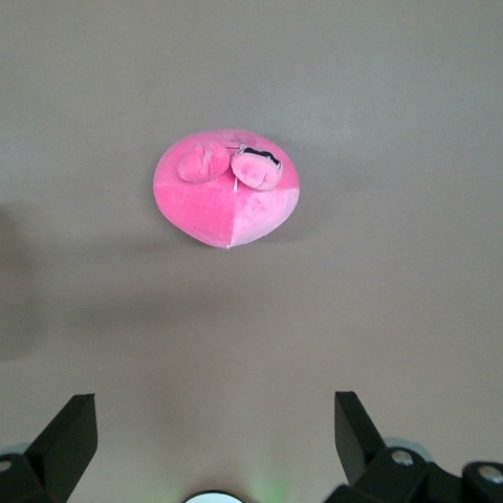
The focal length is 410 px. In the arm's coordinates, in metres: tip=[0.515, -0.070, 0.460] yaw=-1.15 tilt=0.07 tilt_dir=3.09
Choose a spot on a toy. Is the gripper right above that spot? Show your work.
Toy: at (228, 188)
Going straight down, the gripper lands at: (241, 239)
Gap right in the picture ≈ -0.009 m
Gap up in the picture ≈ 0.078 m
Picture right, in the arm's axes = (cos(yaw), sin(yaw)) = (cos(-1.15), sin(-1.15)) = (0.408, -0.913)
Picture up, in the arm's axes = (-sin(yaw), cos(yaw)) = (0.913, 0.408)
Move = gap right × picture right + gap up × picture up = -0.009 × (0.408, -0.913) + 0.078 × (0.913, 0.408) = (0.068, 0.040) m
New position = tip + move = (0.515, -0.070) + (0.068, 0.040) = (0.583, -0.030) m
Length of the move = √(0.068² + 0.040²) = 0.079 m
Lined up (within 0.02 m)? 0.079 ≥ 0.02, so no
